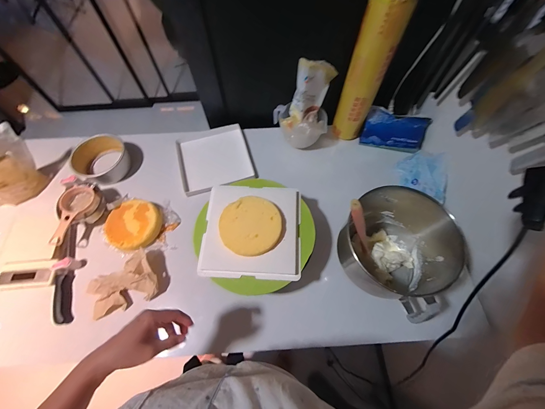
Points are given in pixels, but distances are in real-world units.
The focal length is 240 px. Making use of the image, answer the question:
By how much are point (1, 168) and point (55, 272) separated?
13.83 inches

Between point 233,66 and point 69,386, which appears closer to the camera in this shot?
point 69,386

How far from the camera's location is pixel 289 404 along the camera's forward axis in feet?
0.76

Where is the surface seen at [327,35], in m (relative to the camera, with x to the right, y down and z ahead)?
(0.180, -0.559, 0.794)

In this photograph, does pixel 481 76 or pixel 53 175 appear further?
pixel 53 175

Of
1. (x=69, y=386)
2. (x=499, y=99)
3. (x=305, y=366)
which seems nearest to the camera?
(x=69, y=386)

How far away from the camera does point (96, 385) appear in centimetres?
32.9

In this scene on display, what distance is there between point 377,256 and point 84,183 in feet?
2.79

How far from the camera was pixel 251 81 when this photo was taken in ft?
2.65

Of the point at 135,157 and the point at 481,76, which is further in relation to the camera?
the point at 135,157

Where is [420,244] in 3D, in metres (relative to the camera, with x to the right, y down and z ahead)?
(0.372, 0.100, 0.606)

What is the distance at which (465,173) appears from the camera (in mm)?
773

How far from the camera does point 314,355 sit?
1.26m

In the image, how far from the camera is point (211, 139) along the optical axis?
33.60 inches

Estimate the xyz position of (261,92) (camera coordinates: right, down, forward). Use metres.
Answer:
(-0.037, -0.397, 0.853)

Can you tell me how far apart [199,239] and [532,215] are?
1.882 ft

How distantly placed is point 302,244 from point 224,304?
0.26 m

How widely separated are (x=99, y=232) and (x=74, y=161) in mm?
261

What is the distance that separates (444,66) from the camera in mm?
676

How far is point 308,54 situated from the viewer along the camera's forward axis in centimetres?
82.0

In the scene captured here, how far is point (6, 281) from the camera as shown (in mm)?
641

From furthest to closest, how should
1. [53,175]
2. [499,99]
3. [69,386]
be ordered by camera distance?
[53,175] > [499,99] > [69,386]

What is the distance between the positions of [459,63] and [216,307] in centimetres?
89.4
